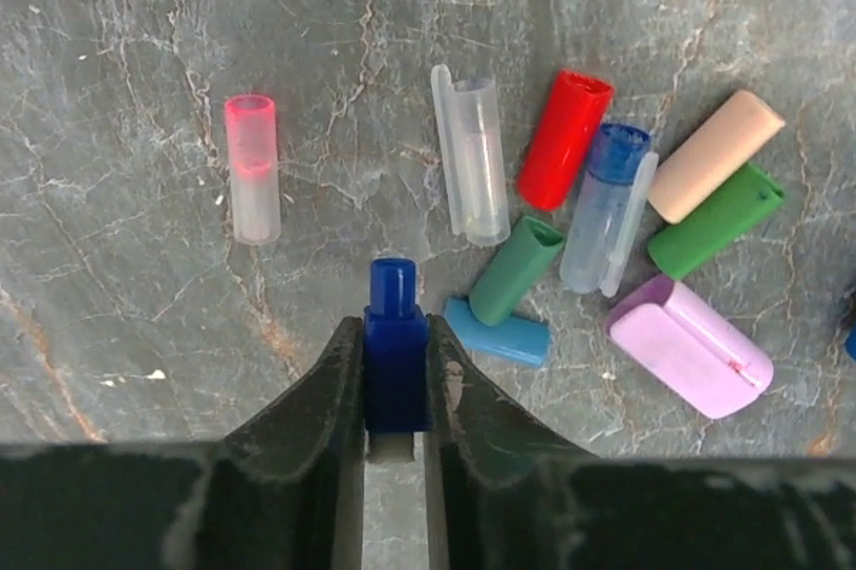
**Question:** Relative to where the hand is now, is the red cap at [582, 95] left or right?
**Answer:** right

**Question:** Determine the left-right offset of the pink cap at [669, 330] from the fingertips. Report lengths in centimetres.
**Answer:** right 6.6 cm

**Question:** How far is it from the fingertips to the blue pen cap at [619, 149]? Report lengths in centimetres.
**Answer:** 6.5 cm

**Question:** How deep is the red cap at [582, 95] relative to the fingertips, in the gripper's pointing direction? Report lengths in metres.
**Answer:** 0.027 m

